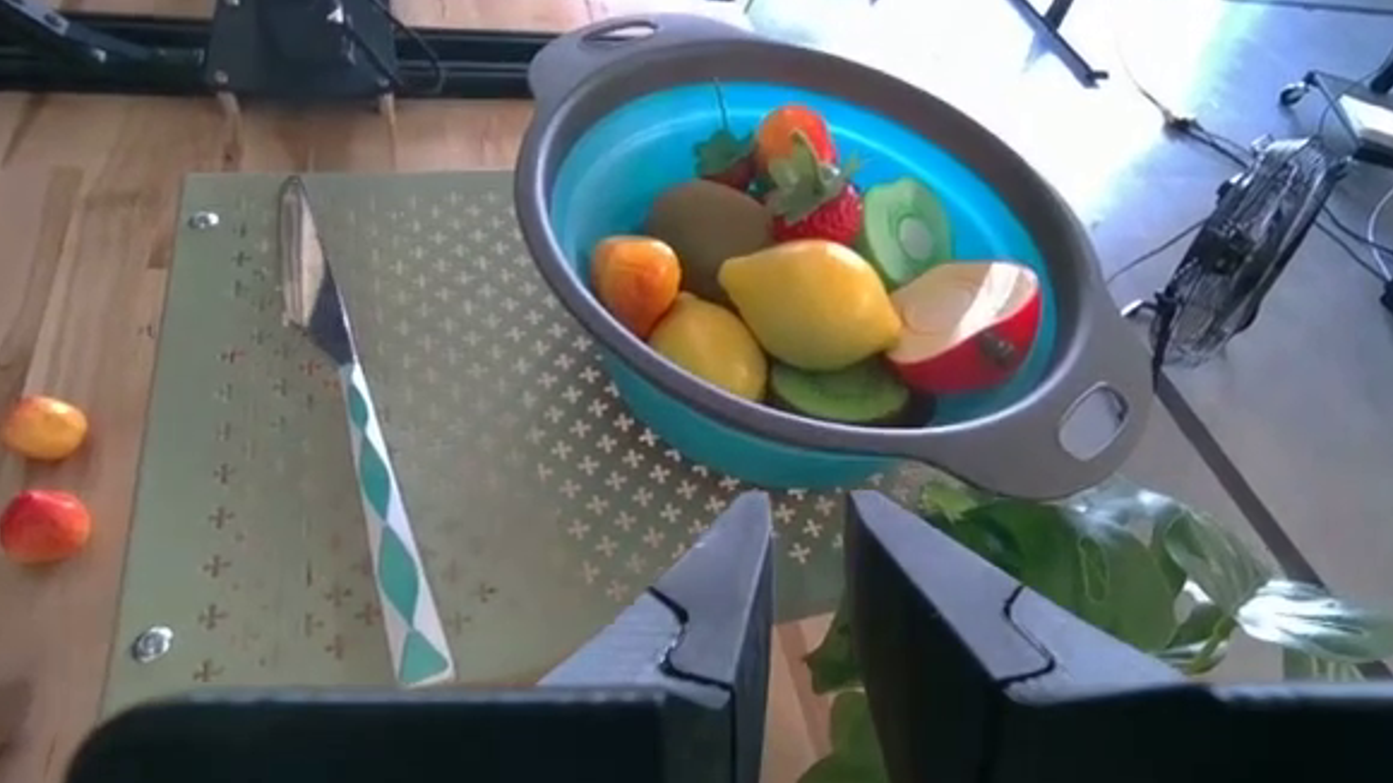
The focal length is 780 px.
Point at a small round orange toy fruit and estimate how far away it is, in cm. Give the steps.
Position in the image: (44, 428)
Opposite edges: (29, 455), (57, 400)
Size in pixels = √((57 - 29)² + (455 - 400)²) = 62 px
Physical size ≈ 2.8 cm
Depth = focal length × physical size / size in pixels = 780 × 2.8 / 62 = 35.2 cm
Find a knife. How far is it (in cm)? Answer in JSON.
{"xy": [311, 296], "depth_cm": 28.5}
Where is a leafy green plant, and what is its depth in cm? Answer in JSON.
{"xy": [1122, 553], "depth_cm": 20.9}
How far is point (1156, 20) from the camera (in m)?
3.46
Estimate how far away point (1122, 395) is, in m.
0.23
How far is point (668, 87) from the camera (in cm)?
30.1
